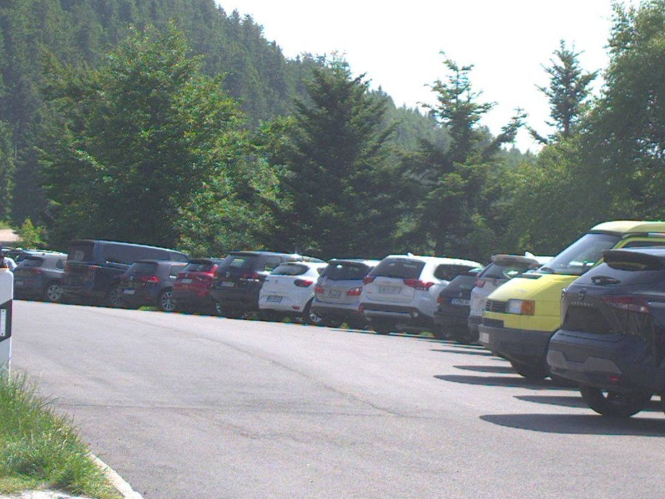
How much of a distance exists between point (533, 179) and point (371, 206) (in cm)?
1052

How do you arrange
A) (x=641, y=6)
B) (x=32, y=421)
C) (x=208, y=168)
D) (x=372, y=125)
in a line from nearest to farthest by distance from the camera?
(x=32, y=421)
(x=641, y=6)
(x=372, y=125)
(x=208, y=168)

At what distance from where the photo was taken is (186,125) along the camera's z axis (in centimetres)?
7138

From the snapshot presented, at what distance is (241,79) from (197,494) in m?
61.9

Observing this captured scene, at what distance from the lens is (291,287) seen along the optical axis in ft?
165

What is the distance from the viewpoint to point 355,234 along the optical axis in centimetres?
6343

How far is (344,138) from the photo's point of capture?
2536 inches

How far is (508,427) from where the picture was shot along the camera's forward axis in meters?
18.1

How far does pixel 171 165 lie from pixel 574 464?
2262 inches

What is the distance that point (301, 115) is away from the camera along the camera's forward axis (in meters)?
73.0

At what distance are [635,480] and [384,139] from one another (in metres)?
50.8

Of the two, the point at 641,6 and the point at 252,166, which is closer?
the point at 641,6

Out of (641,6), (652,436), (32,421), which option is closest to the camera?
(32,421)

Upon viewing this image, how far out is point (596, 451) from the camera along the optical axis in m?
16.3

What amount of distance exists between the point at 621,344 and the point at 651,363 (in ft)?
1.47

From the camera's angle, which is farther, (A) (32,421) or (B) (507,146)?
(B) (507,146)

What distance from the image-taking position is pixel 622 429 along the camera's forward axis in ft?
60.7

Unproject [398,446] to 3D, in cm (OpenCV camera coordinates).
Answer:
(49, 145, 1581)

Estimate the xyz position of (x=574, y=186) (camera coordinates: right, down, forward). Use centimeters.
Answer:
(573, -150, 5090)

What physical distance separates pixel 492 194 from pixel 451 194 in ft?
5.36

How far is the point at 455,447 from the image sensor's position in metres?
15.9

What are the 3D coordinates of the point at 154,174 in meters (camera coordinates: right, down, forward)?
(-5.81, -2.41, 69.62)
